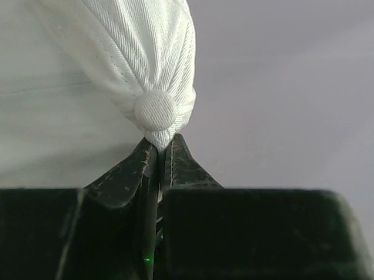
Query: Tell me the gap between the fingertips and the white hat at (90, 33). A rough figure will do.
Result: 6 centimetres.
